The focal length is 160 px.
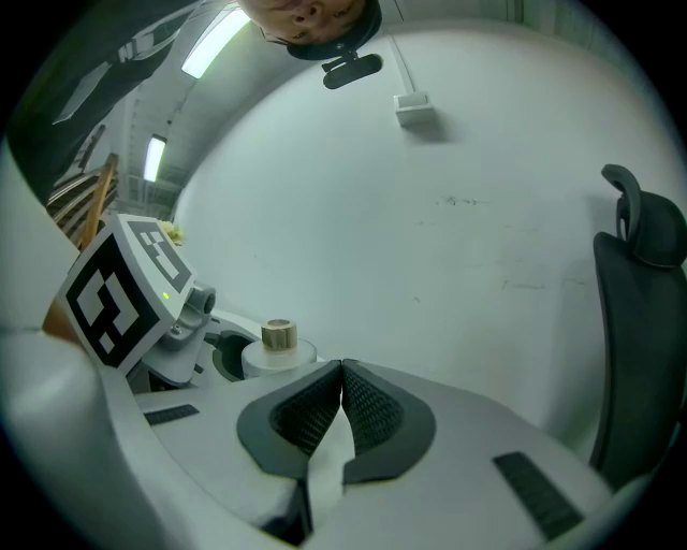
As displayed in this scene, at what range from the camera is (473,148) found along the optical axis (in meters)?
0.213

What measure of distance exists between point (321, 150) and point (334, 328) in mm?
468

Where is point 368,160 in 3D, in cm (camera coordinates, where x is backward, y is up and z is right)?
(-31.7, 25.7, 5.4)

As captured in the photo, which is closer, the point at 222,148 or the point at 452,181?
the point at 452,181

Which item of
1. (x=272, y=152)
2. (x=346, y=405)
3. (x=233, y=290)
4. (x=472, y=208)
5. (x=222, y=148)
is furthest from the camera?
(x=222, y=148)

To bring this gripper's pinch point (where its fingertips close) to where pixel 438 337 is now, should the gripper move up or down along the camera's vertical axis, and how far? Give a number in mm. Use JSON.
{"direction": "down", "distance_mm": 67}

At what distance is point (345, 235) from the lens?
357 millimetres

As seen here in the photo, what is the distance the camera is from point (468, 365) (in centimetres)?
24.5

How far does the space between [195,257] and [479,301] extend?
141.7 cm

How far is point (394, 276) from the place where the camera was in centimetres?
31.0

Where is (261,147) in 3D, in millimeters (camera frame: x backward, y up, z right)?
(-505, 509, -334)

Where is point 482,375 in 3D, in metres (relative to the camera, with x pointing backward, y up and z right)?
(-0.231, -0.199, 0.273)

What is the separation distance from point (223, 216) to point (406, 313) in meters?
0.856

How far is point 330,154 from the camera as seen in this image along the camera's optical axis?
36.2cm

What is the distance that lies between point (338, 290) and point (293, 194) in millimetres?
302

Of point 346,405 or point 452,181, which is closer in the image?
point 346,405

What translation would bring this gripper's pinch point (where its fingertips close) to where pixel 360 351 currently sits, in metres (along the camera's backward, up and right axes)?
(-0.246, -0.125, 0.042)

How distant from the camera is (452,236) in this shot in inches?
10.02

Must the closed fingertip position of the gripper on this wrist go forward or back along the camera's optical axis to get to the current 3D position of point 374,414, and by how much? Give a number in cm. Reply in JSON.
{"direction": "back", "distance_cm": 3.6}

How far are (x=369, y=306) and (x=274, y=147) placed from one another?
623 millimetres

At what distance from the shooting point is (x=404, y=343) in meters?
0.305

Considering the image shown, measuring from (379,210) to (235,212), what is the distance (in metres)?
0.620

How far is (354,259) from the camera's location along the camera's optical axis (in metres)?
0.349

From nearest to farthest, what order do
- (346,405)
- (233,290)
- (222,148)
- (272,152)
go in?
(346,405) → (272,152) → (233,290) → (222,148)

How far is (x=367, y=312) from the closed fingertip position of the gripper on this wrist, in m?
0.242

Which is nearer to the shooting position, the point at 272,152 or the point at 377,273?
the point at 377,273

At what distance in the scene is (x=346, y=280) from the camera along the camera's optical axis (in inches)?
14.23
